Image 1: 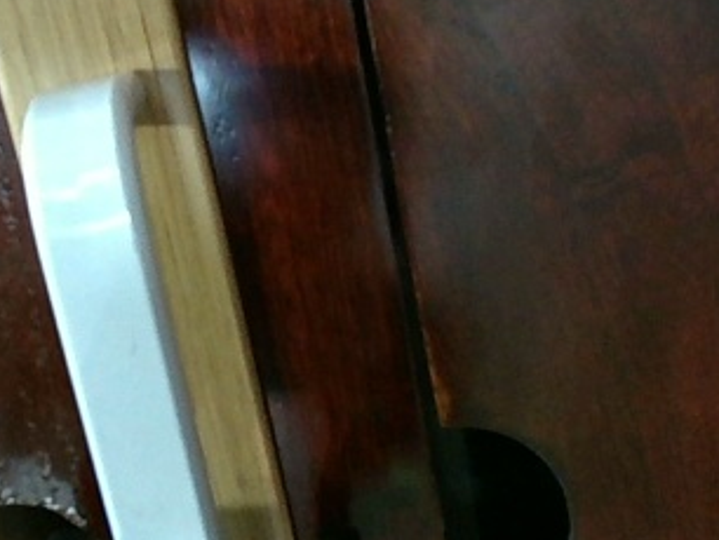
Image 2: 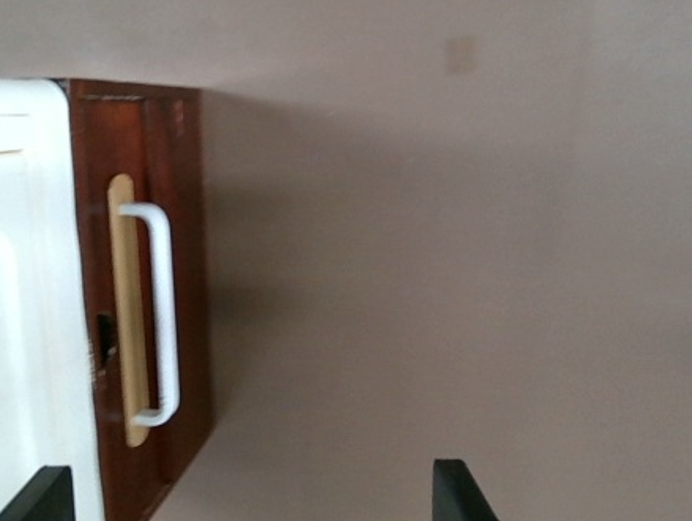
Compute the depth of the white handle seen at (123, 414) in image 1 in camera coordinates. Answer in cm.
The depth is 12.2cm.
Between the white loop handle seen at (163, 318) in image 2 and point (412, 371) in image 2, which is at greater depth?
Point (412, 371) in image 2 is the more distant one.
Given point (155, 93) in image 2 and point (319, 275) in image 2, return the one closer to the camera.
Point (155, 93) in image 2 is the nearer one.
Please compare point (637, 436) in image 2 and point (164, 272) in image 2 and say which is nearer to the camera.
Point (164, 272) in image 2, by the look of it.
